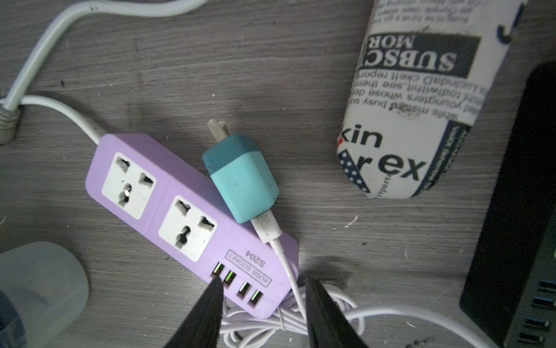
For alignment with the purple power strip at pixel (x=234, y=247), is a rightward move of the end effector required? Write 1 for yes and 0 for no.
0

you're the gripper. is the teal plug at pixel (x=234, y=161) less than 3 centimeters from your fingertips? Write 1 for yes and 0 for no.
0

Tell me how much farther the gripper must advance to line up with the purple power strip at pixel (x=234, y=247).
About 3.0 centimeters.

